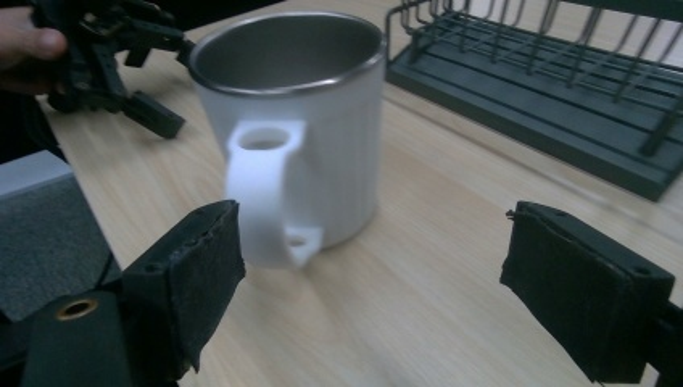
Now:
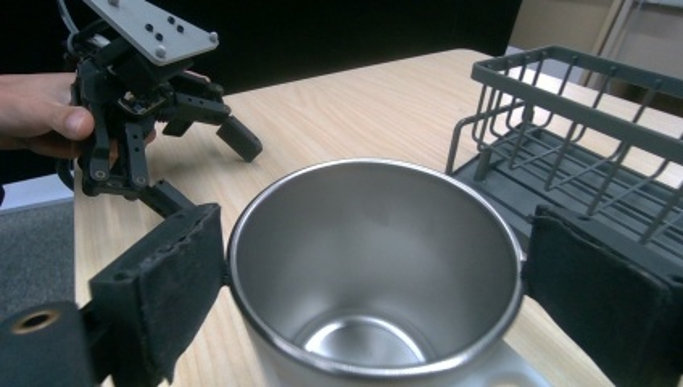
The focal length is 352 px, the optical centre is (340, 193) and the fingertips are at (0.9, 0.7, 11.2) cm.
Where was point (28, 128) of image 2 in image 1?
[2, 59]
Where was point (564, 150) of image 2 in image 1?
[479, 25]
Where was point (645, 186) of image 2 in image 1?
[537, 40]
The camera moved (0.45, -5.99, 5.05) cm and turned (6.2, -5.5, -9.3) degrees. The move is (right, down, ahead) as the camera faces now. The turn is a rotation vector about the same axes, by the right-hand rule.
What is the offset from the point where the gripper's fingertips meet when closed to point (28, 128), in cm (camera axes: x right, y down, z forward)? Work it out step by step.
Same point in image 1: (2, 59)
Lens distortion: small
Without the rotation = (2, 59) rotated by (-6.2, 5.5, 9.3) degrees = (92, 66)
Disparity in x = 92 − 28 = 64 px
Pixels from centre = 92 − 340 = -248 px
Depth = (focal length × move right − pixels from centre × move ahead) / disparity = (352 × 0.45 − (-248) × 5.05) / 64 = (158.4 − (-1252.4)) / 64 = 1410.8 / 64 = 22.0 cm
Right of the camera ≈ -19.8 cm
Down from the camera ≈ -4.1 cm
From the fingertips = (right, down, depth) − fingertips = (-19.8, -4.1, 22.0) − (0.9, 0.7, 11.2) = (-20.7, -4.8, 10.8) cm
Is that point where the fingertips would close? no
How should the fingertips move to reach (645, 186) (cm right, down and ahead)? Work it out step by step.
Same point in image 1: (537, 40)
Lens distortion: small
Without the rotation = (537, 40) rotated by (-6.2, 5.5, 9.3) degrees = (596, 112)
Disparity in y = 112 − 186 = -74 px
Pixels from centre = 112 − 193 = -81 px
Depth = (focal length × move down − pixels from centre × move ahead) / disparity = (352 × (-5.99) − (-81) × 5.05) / (-74) = (-2108.48 − (-409.05)) / (-74) = -1699.43 / (-74) = 23.0 cm
Right of the camera ≈ 20.1 cm
Down from the camera ≈ -0.5 cm
From the fingertips = (right, down, depth) − fingertips = (20.1, -0.5, 23.0) − (0.9, 0.7, 11.2) = (19.2, -1.2, 11.8) cm
Is that point where the fingertips would close? no
